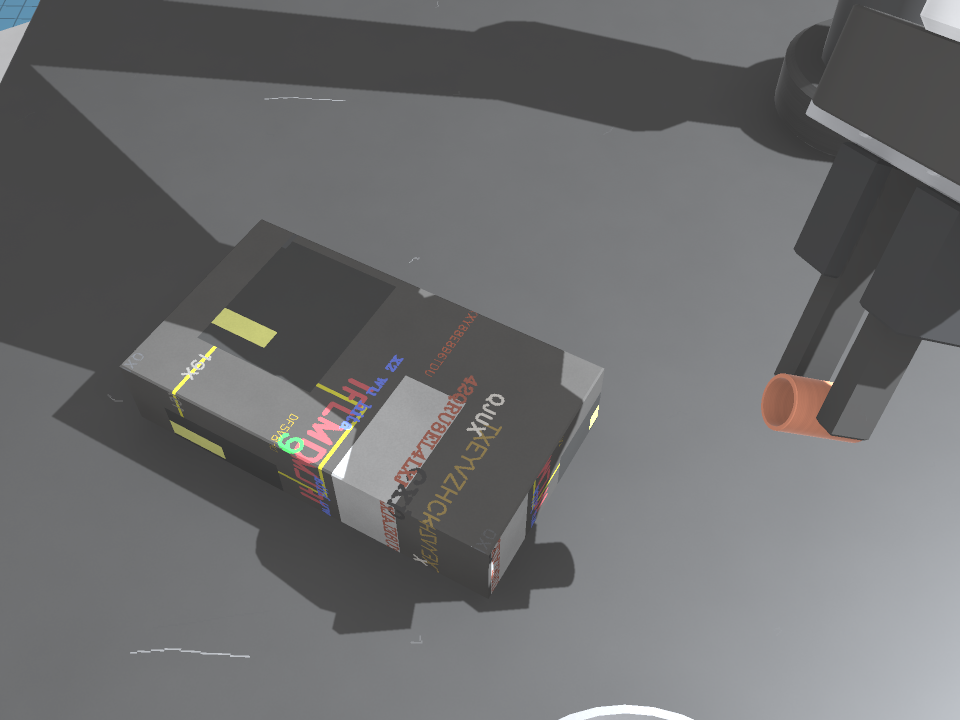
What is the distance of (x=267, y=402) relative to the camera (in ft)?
1.40

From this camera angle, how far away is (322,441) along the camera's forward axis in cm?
41.7

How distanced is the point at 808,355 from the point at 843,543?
12.4cm

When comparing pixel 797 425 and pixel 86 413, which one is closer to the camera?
pixel 797 425

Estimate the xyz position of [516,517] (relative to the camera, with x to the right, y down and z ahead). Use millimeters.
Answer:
(14, 60, 403)

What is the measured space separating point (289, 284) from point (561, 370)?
0.13m

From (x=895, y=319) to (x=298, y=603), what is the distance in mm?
247

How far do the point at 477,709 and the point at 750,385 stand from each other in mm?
192

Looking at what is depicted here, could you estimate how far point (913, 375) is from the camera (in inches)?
19.05

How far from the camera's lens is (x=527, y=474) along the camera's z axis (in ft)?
1.34

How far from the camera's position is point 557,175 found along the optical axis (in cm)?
56.4

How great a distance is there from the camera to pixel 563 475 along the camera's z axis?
0.45 meters

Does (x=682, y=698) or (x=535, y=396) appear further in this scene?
(x=535, y=396)

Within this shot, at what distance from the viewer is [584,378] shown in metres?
0.43

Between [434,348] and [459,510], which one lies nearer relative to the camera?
[459,510]

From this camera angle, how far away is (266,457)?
42.9 cm

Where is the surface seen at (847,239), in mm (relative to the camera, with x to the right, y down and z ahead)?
(113, -37, 326)
